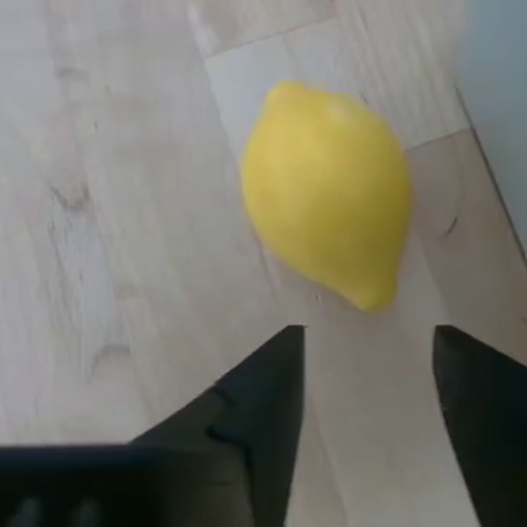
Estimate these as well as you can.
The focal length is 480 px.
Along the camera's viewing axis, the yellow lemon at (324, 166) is 10.7 cm out.
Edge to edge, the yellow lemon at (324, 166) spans 4.2 cm.
